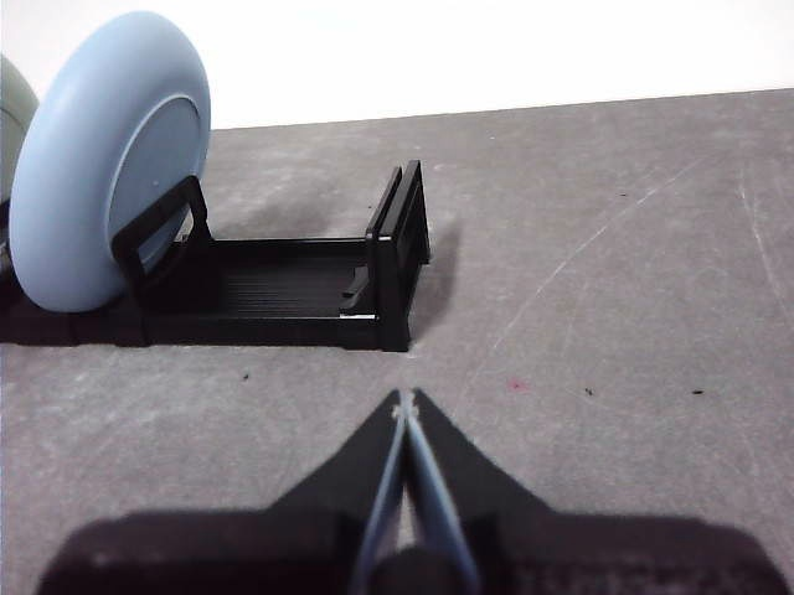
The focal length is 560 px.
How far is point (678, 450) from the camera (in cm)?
25.8
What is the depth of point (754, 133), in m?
0.568
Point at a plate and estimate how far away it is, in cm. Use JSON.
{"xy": [119, 127], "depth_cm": 29.8}
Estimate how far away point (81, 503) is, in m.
0.269
